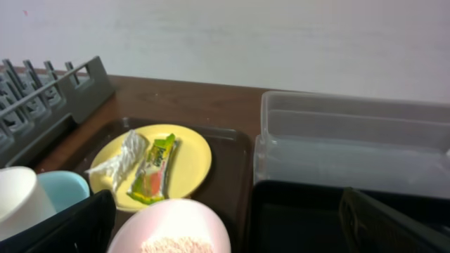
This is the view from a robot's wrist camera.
left shift needed to align gripper with the yellow plate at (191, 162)?
=> Yes
In the gripper's frame, what is the left/right and up/down move toward the white bowl at (176, 218)? Reply in plain English.
=> Move 5.7 cm to the left and 14.3 cm down to align with the white bowl at (176, 218).
Distance of the light blue bowl at (65, 185) from the gripper fingertips? Reply in plain English.
=> The light blue bowl at (65, 185) is 30.3 cm away.
